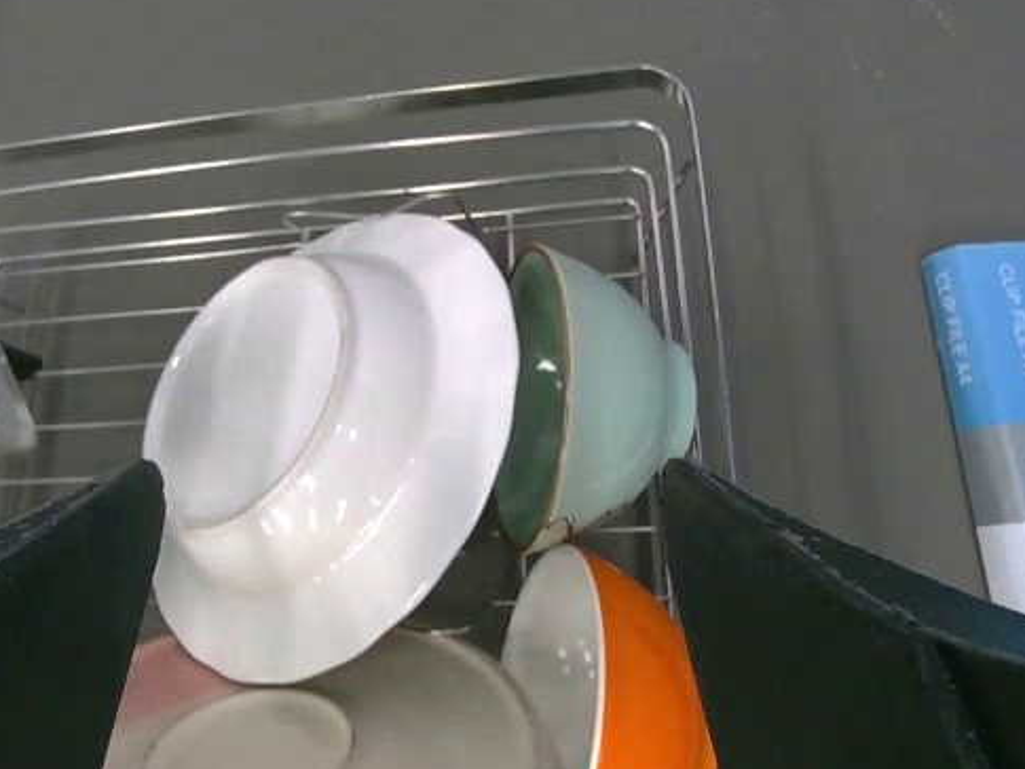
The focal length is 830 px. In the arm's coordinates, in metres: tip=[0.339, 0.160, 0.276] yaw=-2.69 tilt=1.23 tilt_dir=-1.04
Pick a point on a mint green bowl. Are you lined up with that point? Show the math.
Mint green bowl: at (607, 400)
Spot straight below the gripper: (524, 580)
Offset right in the image: about 0.037 m
Offset up in the image: about 0.053 m
Image right, in the arm's axes = (cos(yaw), sin(yaw)) = (cos(-2.69), sin(-2.69)) = (-0.900, -0.436)
Image up, in the arm's axes = (-sin(yaw), cos(yaw)) = (0.436, -0.900)
Move = offset right * image right + offset up * image up = 0.037 * (-0.900, -0.436) + 0.053 * (0.436, -0.900) = (-0.010, -0.064) m
New position = tip + move = (0.339, 0.160) + (-0.010, -0.064) = (0.329, 0.096) m
Length of the move = sqrt((-0.010)^2 + (-0.064)^2) = 0.065 m
Lined up (within 0.02 m)? 0.065 >= 0.02, so no
